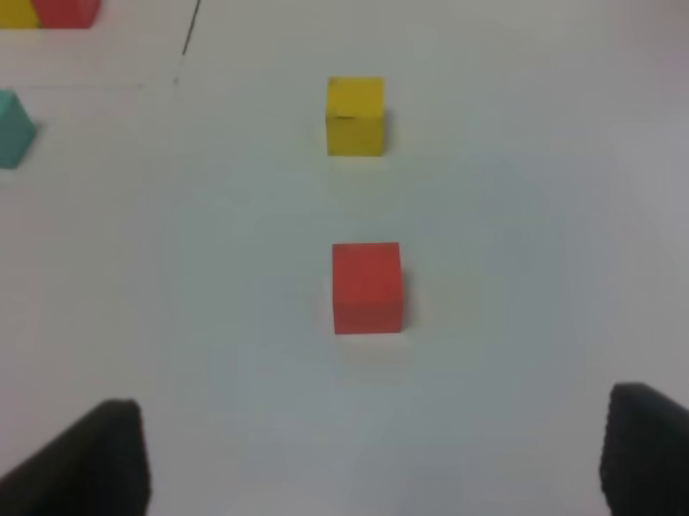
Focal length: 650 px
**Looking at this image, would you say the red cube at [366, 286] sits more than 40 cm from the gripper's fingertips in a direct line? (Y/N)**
N

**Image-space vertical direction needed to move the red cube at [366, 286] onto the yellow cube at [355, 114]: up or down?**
up

